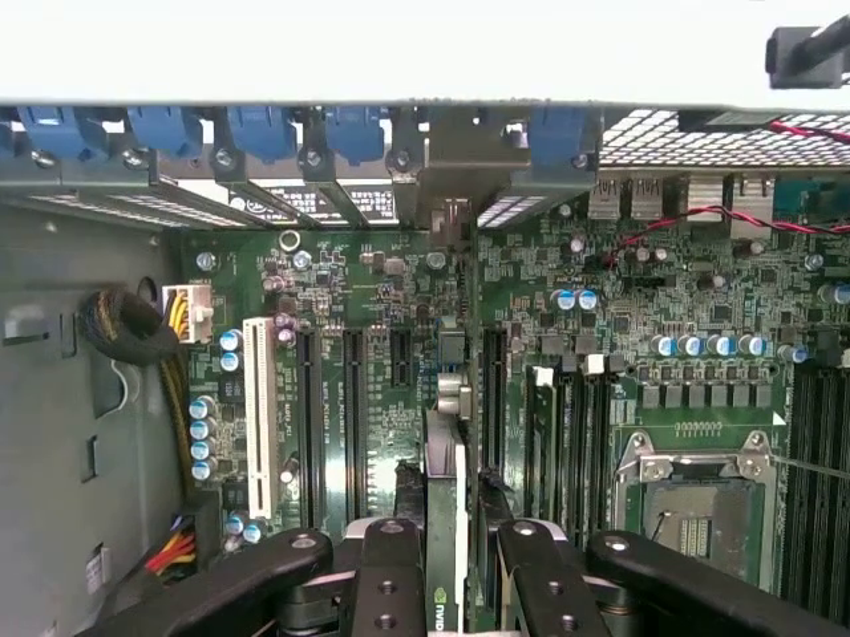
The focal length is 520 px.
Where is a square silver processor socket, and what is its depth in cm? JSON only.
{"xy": [696, 499], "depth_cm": 23.9}
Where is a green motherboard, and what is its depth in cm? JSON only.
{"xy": [385, 287], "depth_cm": 23.0}
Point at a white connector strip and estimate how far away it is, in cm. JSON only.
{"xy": [260, 417], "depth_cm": 22.2}
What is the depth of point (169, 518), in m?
0.23
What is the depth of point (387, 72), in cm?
7.7
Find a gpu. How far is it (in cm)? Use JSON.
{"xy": [448, 445], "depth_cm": 14.4}
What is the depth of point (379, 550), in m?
0.10
